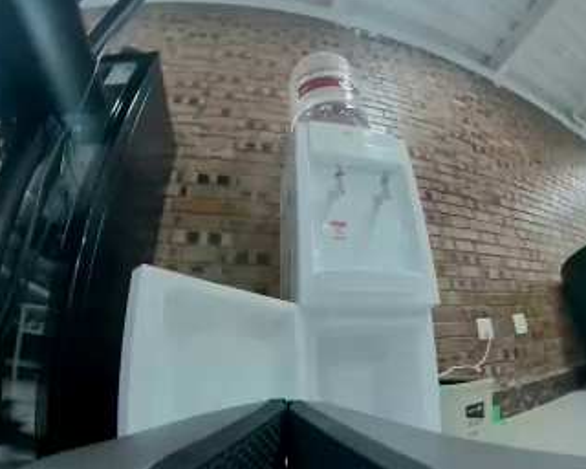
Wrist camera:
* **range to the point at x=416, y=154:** 51.8 in
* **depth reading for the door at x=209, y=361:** 12.6 in
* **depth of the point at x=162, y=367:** 10.4 in
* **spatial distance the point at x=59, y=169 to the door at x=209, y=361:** 15.3 in
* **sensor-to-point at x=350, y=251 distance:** 22.0 in
